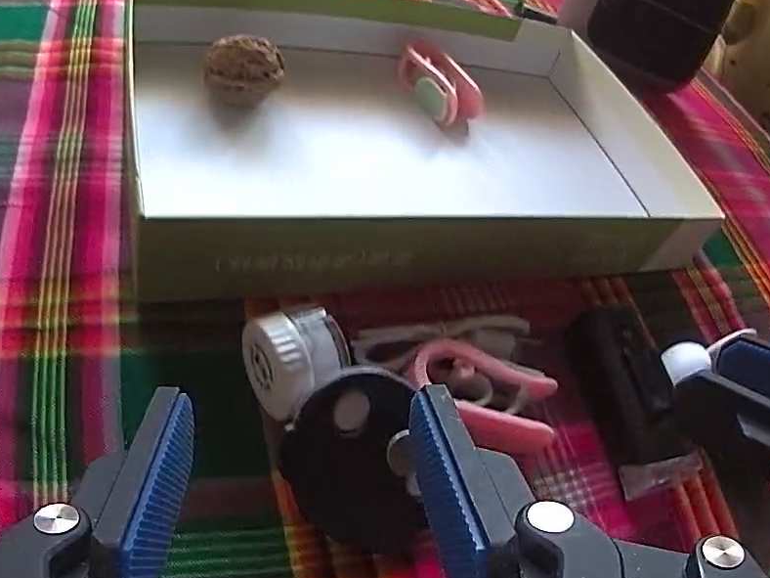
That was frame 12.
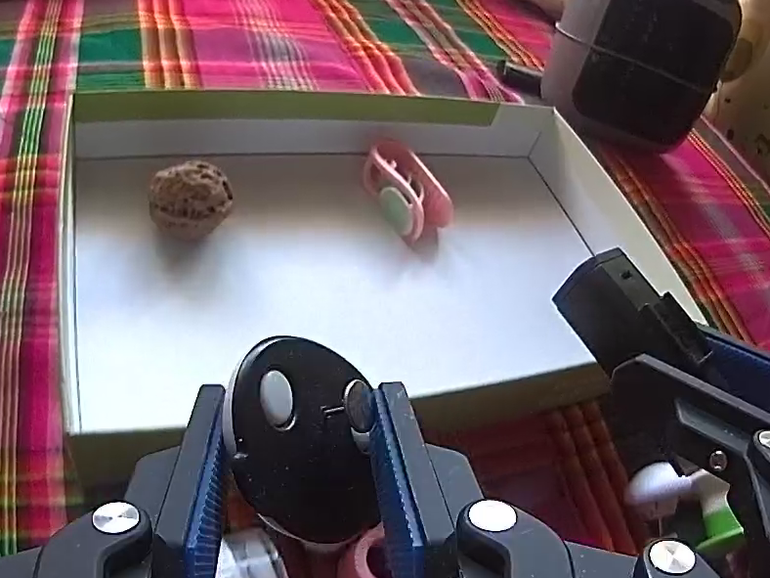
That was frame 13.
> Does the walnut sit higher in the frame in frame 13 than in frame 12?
no
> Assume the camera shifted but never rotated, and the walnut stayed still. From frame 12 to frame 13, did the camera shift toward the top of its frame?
yes
